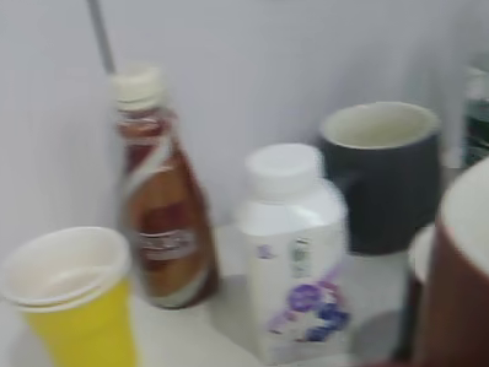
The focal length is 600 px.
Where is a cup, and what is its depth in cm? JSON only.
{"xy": [66, 279], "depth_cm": 36.9}
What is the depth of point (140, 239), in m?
0.39
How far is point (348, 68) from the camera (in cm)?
48.1
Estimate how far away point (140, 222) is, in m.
0.39
